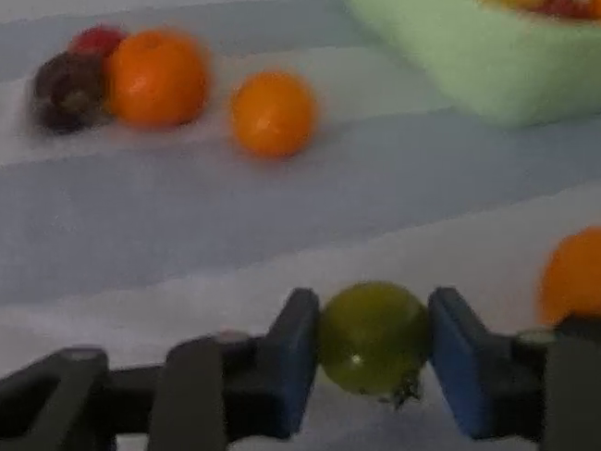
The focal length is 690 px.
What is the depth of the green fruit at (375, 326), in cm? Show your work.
Physical size ≈ 2.4 cm
Opposite edges: (361, 396), (385, 282)
Apparent size = sqrt((385 - 361)^2 + (396 - 282)^2) = 116 px
Depth = focal length * physical size / apparent size = 690 * 2.4 / 116 = 14.3 cm
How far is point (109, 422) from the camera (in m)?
0.088
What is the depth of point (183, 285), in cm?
17.9
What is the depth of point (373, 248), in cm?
20.7
